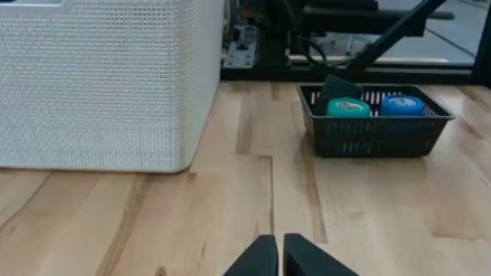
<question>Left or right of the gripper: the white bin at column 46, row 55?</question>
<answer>Left.</answer>
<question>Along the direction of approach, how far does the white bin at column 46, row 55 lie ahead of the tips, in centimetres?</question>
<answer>Approximately 28.3 cm.</answer>
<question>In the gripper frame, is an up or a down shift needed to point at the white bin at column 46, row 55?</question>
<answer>Up.</answer>
